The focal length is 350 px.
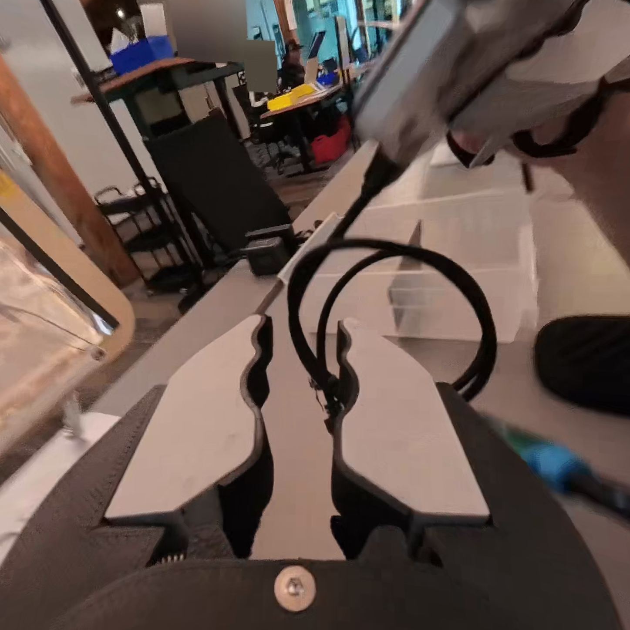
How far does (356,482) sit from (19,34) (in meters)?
5.920

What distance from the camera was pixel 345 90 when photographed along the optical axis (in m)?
4.524

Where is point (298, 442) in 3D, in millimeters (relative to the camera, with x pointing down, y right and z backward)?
(137, -19, -360)

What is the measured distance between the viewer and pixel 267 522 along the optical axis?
0.966ft

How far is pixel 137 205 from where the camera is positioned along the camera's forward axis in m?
2.130

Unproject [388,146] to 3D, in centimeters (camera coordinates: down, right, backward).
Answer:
(-5.4, 2.3, -12.1)

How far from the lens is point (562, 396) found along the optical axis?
32.7 cm

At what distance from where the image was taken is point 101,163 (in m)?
4.634

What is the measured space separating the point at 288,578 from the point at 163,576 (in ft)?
0.059

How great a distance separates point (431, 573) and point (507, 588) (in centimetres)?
1.3

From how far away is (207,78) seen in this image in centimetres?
242.3

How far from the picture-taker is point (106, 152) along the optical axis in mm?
4704

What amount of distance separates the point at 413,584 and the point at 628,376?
37.3 cm

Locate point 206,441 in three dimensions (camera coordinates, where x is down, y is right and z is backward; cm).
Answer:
(2.8, -2.4, -7.4)

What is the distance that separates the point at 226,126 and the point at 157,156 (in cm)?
39.8

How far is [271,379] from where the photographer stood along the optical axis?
0.454 metres

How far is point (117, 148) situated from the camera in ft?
15.881
